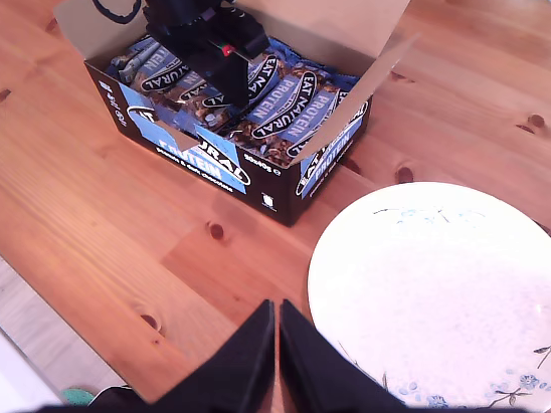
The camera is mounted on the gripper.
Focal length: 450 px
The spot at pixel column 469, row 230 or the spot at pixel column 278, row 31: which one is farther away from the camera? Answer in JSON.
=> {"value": "spot at pixel column 278, row 31"}
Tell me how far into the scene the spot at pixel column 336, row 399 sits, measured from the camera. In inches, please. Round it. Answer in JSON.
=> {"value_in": 3}
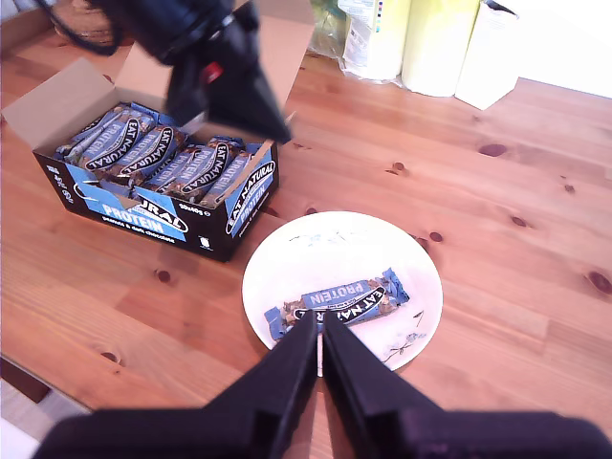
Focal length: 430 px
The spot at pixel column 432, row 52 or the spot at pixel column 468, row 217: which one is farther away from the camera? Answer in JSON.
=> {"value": "spot at pixel column 432, row 52"}
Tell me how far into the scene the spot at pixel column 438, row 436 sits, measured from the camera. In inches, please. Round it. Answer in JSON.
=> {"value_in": 2}
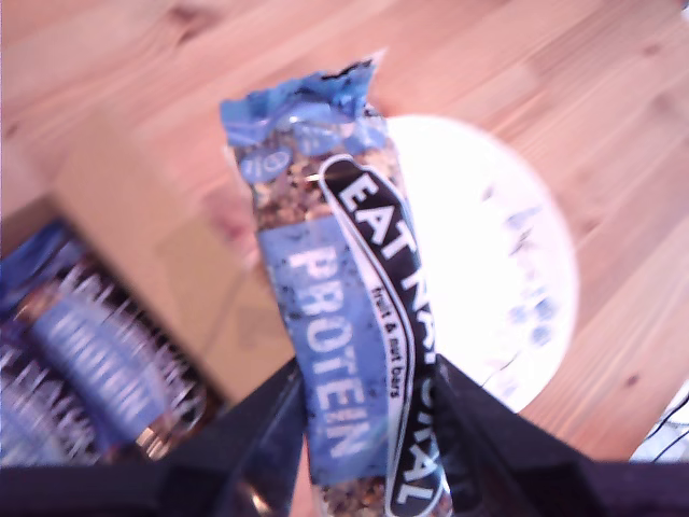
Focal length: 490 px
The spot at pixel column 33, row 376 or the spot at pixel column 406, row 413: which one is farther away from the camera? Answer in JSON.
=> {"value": "spot at pixel column 33, row 376"}
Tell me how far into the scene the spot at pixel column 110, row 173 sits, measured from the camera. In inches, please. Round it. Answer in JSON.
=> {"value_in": 7}
